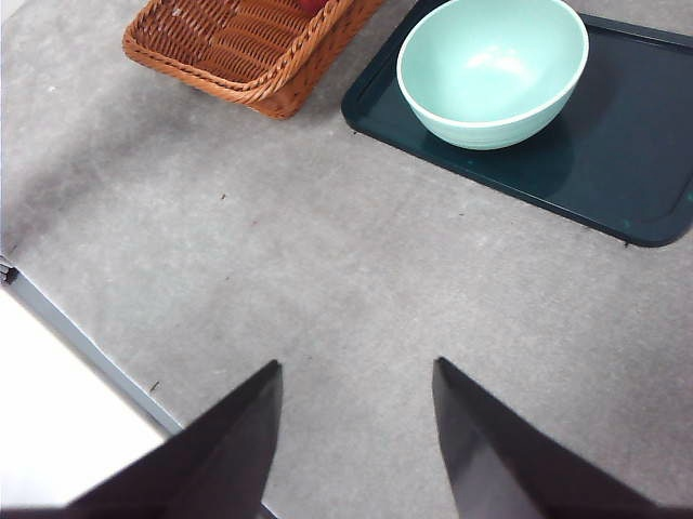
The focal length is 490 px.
the dark tray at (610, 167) approach depth from fingertips	217 mm
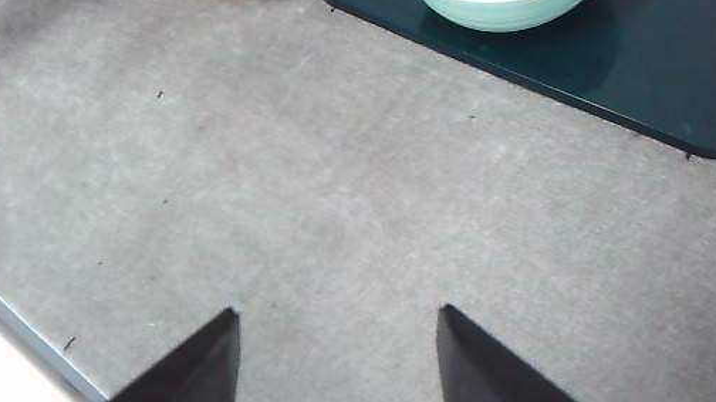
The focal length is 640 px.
the dark tray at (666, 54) approach depth from fingertips	217 mm
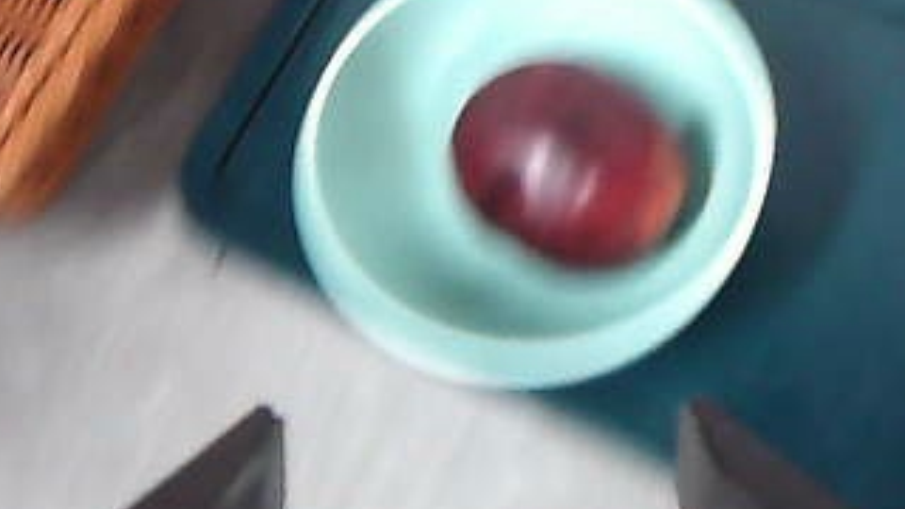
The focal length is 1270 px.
the plum at (569, 159) approach depth from fingertips	185 mm
